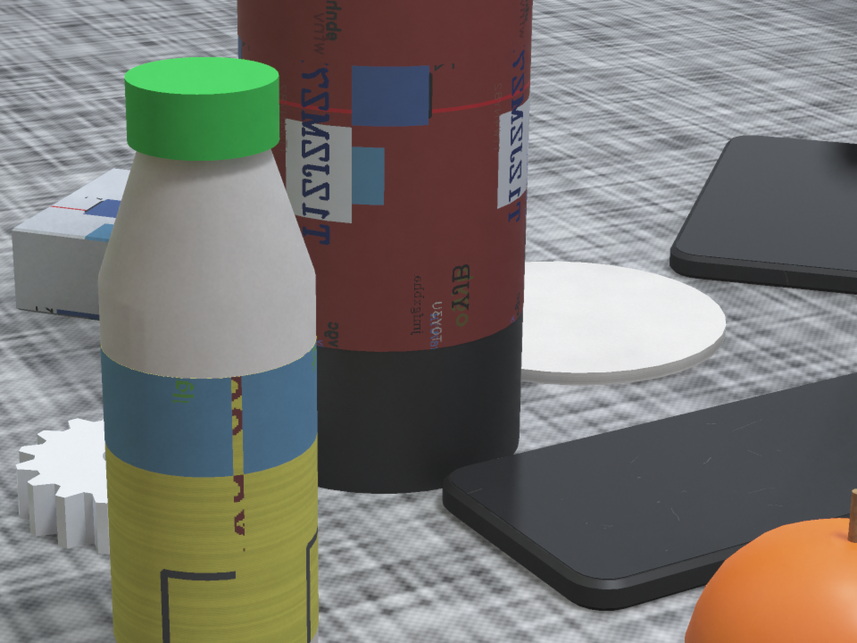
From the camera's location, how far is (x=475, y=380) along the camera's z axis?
0.548m

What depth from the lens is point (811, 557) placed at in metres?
0.396

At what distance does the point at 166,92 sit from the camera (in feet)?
1.303

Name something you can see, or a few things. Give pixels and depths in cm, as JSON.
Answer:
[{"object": "coaster", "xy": [612, 324], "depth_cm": 65.7}]

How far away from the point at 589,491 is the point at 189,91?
0.182 m

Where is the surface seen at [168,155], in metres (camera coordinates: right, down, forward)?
(-0.050, -0.032, 0.401)

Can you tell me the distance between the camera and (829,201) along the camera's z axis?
767mm

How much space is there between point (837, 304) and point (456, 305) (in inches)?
7.82

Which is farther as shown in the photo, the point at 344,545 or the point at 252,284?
the point at 344,545

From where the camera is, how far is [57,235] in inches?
25.99

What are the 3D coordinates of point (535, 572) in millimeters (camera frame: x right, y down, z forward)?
(26, 60, 505)

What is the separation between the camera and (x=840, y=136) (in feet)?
2.891

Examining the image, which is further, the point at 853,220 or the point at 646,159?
the point at 646,159

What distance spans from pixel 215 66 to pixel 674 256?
0.323 m

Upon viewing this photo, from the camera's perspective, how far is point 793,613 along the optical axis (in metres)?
0.387

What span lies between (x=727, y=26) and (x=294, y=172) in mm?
590

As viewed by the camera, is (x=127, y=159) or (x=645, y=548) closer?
(x=645, y=548)

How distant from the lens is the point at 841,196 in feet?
2.538
